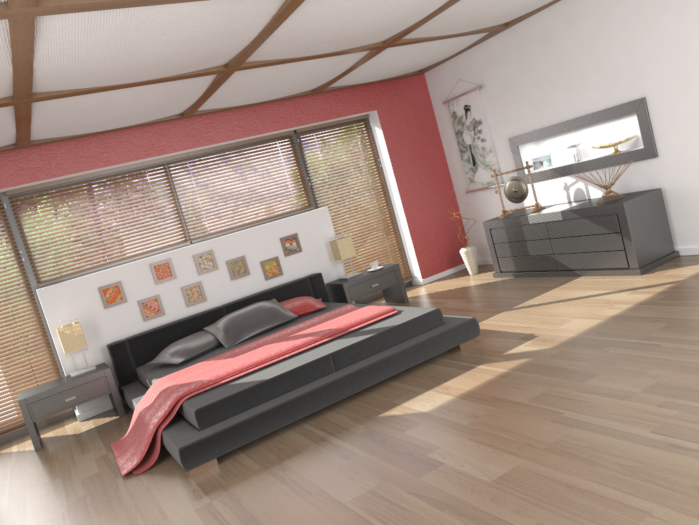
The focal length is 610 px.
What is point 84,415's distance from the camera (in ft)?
17.4

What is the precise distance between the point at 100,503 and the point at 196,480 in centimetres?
57

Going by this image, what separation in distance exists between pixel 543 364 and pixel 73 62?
10.3 ft

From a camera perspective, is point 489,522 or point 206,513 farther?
point 206,513

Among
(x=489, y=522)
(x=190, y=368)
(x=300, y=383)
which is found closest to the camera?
(x=489, y=522)

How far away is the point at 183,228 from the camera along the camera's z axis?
606cm

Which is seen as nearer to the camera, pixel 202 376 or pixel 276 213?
pixel 202 376

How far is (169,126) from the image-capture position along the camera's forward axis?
5838 millimetres

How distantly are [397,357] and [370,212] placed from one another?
336cm

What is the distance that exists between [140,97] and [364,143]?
3.15 meters

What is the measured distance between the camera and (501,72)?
6263 mm

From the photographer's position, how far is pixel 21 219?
17.7 ft

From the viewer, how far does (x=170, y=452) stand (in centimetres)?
356

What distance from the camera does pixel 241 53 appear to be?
4.08 metres

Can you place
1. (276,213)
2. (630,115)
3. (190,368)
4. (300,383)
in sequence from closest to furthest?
(300,383)
(190,368)
(630,115)
(276,213)

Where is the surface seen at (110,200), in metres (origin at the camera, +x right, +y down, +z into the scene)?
(-2.25, -0.58, 5.72)

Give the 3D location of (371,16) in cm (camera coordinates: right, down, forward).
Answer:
(14, -160, 393)

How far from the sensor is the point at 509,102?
6.29m

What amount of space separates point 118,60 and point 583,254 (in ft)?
13.2

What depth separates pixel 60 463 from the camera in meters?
4.24

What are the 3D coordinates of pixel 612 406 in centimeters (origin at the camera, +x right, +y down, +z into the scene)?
(121, 66, 278)

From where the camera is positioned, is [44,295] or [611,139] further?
[611,139]

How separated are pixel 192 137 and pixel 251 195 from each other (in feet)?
2.80
